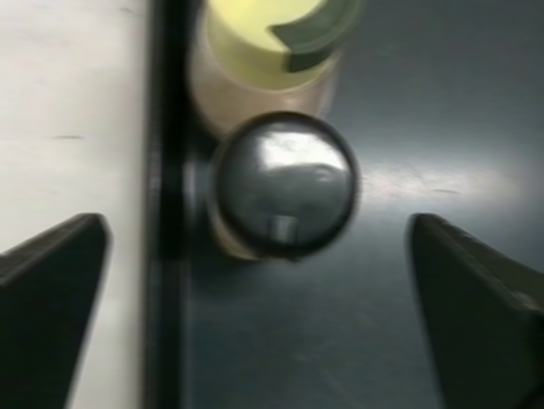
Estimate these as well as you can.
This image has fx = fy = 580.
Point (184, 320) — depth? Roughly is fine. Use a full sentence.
In this image, the depth of point (184, 320) is roughly 0.25 metres.
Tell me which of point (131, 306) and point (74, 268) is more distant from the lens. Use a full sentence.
Of the pair point (131, 306) and point (74, 268), the one farther out is point (131, 306).
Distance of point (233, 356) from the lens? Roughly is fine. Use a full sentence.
The camera is separated from point (233, 356) by 0.25 metres.
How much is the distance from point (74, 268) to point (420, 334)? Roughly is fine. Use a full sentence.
The 3D distance between point (74, 268) and point (420, 334) comes to 0.18 metres.
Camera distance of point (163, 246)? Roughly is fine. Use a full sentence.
In camera coordinates, point (163, 246) has a depth of 0.24 metres.
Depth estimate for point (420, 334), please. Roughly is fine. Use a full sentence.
Point (420, 334) appears at a camera distance of 0.26 metres.
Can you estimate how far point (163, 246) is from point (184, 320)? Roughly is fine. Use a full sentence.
distance from point (184, 320) to point (163, 246) is roughly 0.04 metres
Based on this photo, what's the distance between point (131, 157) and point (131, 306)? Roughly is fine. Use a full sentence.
The distance of point (131, 157) from point (131, 306) is about 0.06 metres.
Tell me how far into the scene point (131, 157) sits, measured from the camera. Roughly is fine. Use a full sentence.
Seen from the camera, point (131, 157) lies at a depth of 0.26 metres.
